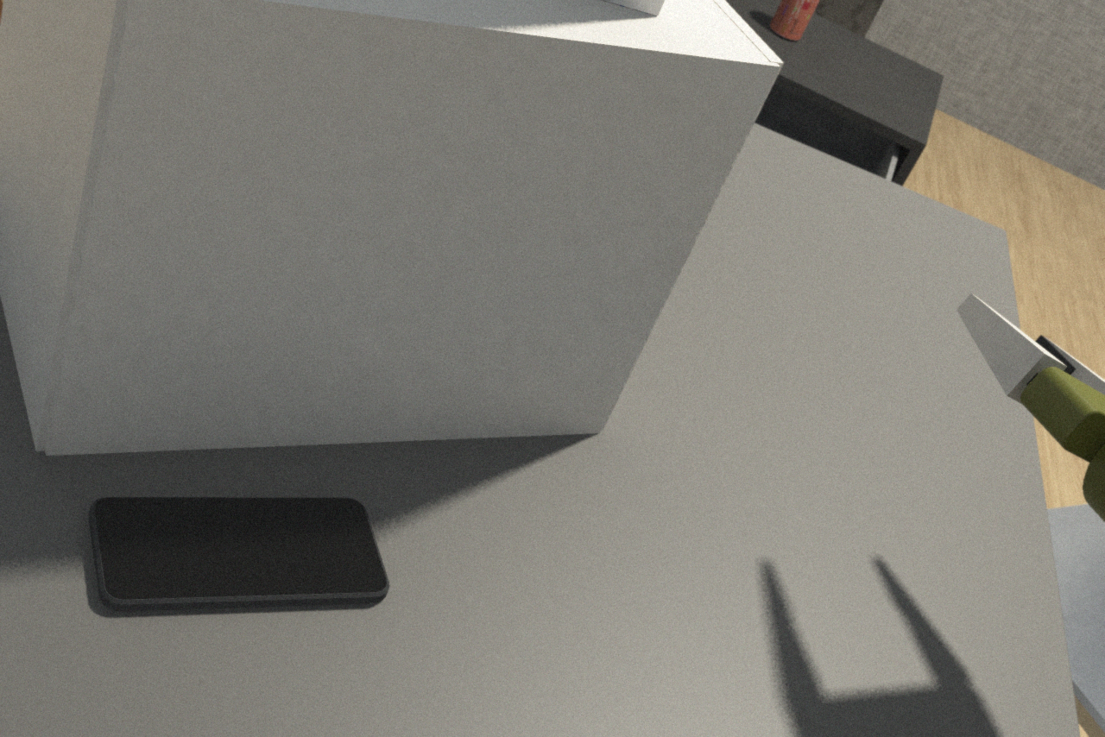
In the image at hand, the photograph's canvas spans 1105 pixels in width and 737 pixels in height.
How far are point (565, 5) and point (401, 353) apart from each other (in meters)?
0.208

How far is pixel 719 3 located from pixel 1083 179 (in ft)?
11.699

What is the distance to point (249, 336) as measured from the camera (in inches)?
28.84

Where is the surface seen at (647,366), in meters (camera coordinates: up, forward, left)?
(0.001, 0.984, -0.066)

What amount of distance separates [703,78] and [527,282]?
147 mm

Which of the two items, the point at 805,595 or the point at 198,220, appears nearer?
the point at 198,220

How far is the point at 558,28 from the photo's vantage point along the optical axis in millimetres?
691

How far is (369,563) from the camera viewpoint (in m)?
0.741

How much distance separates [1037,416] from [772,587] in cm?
18.8

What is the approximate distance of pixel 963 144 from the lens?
3940 mm

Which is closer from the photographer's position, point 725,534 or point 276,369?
point 276,369

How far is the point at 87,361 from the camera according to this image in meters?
0.701

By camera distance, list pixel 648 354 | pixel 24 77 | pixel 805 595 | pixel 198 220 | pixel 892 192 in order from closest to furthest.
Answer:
1. pixel 198 220
2. pixel 24 77
3. pixel 805 595
4. pixel 648 354
5. pixel 892 192

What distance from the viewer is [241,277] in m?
0.704

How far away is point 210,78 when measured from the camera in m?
0.622

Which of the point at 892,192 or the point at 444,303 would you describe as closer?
the point at 444,303

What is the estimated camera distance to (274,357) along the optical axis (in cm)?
75.0

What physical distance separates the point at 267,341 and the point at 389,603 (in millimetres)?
150

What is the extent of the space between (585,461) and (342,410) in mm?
165

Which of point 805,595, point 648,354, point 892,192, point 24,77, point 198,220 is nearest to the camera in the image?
point 198,220

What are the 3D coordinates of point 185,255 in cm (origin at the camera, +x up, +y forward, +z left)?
(5.4, 68.1, 17.6)

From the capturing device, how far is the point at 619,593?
80.1cm

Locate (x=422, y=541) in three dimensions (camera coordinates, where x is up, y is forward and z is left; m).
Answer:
(-0.095, 0.778, 0.071)
